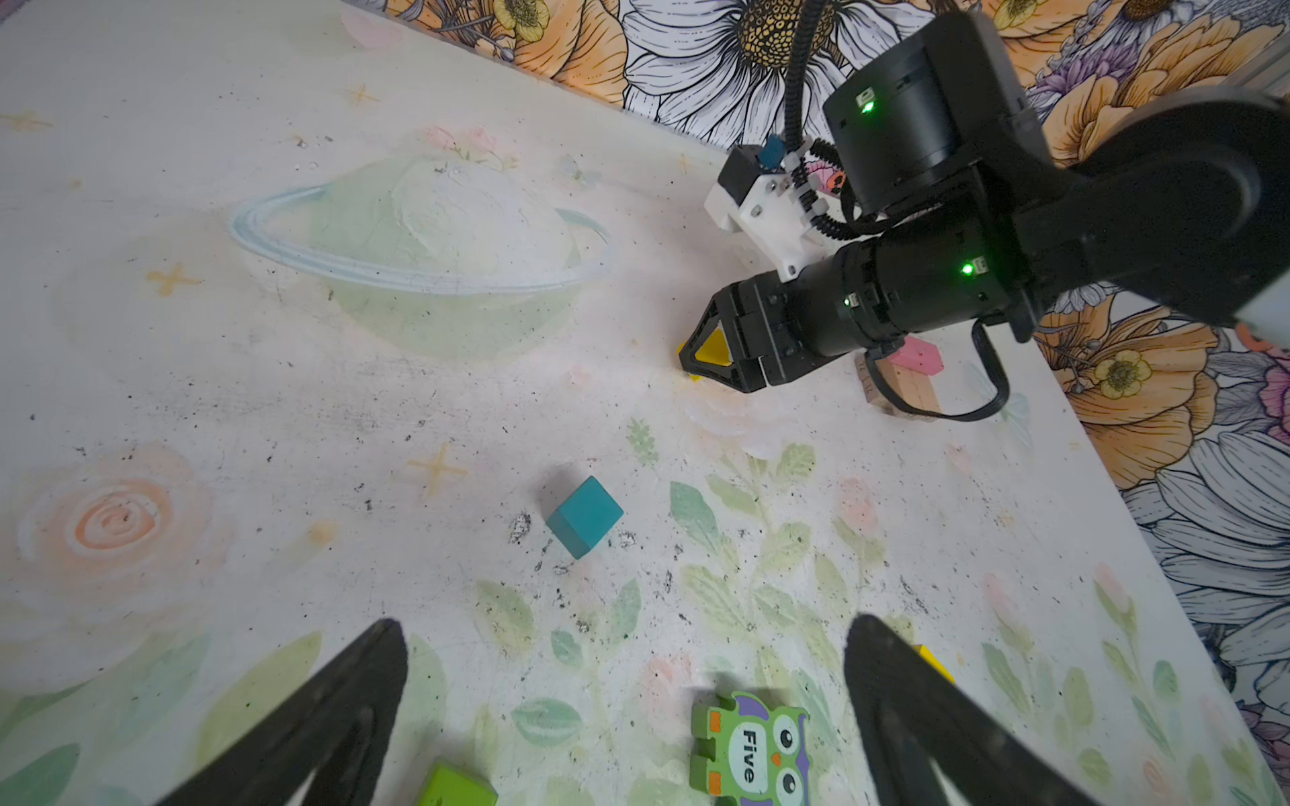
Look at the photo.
Determine the physical width of the teal block at x=584, y=518. Give it in centimetres. Number only.
3.8

How far from the teal block at x=584, y=518 is the green owl-printed block at x=750, y=765? Give it in centimetres. Number only.
15.3

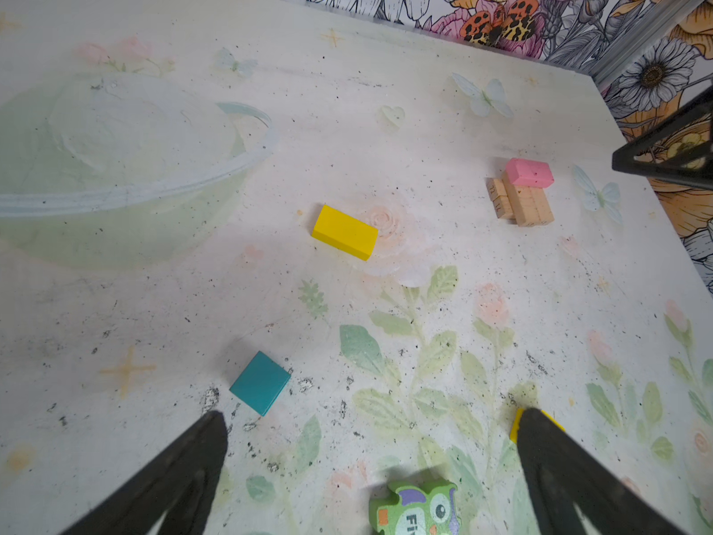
Determine the physical width of the yellow block at x=338, y=229. Give it in centimetres. Number only.
3.3

How far from the teal block at x=258, y=385 is the yellow block at x=338, y=229? Give it in centimetres. Number only.
14.5

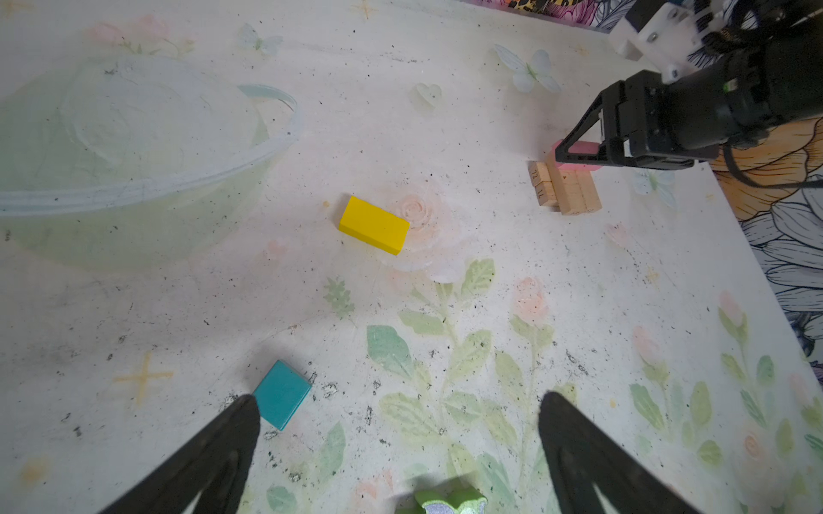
Determine the physical width of the yellow cube. Give it in centimetres. Number only.
3.3

How far from the teal block at x=281, y=391 is the yellow cube at x=367, y=222? Give it in centimetres. Number only.
14.2

